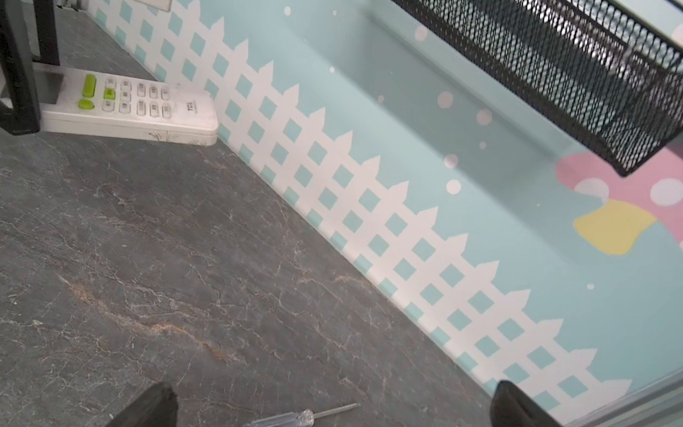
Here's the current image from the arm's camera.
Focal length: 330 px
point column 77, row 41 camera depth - 22.3 in
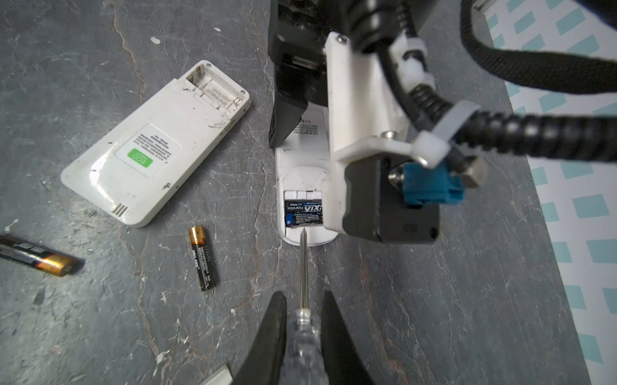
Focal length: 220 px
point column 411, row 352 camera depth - 7.9 in
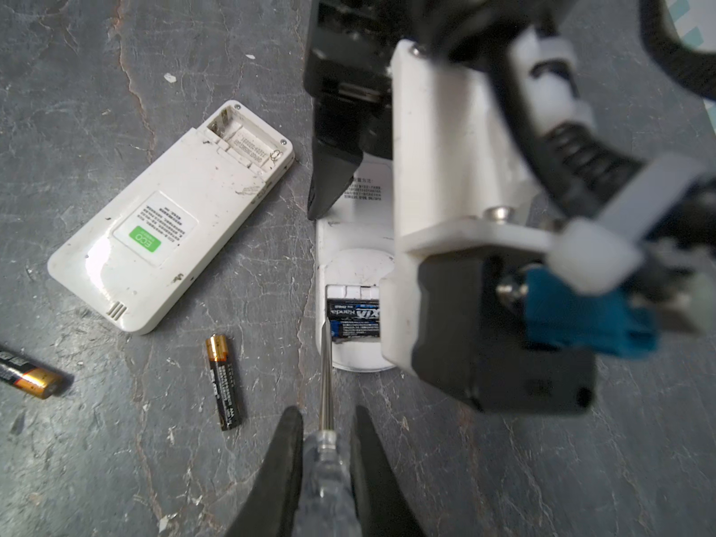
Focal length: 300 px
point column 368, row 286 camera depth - 6.9 in
